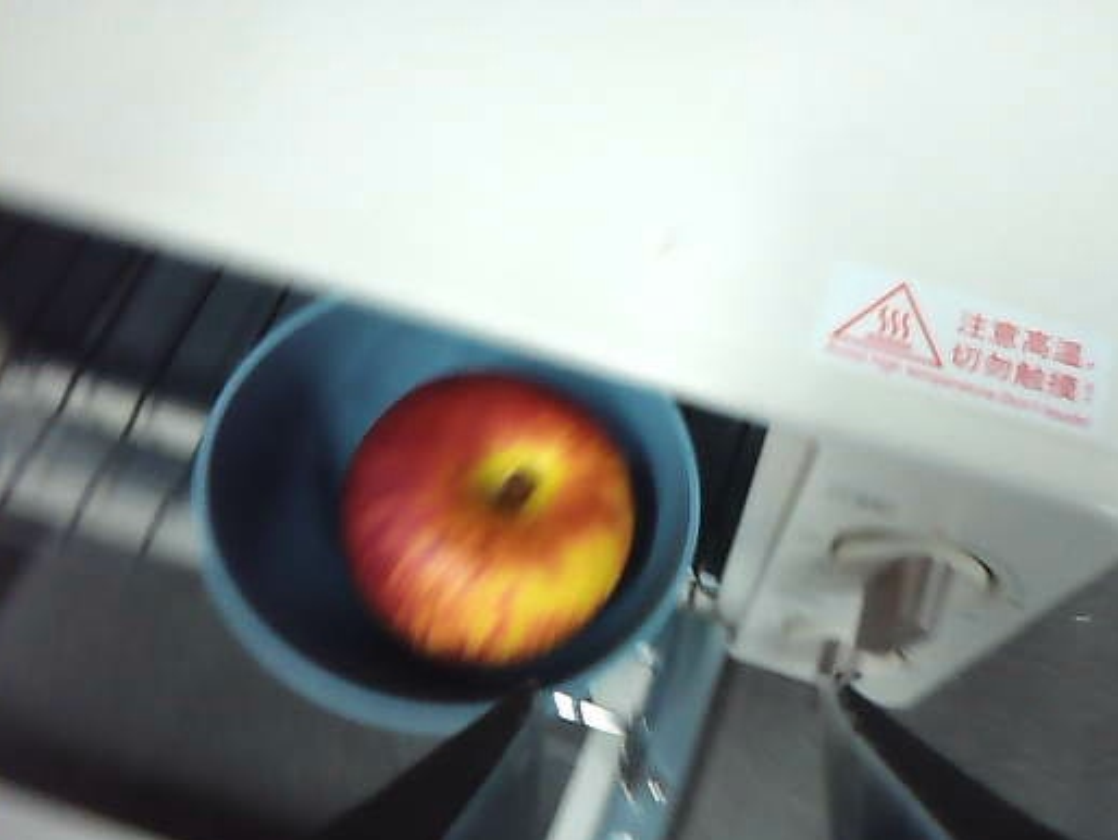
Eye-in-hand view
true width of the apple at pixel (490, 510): 6.9 centimeters
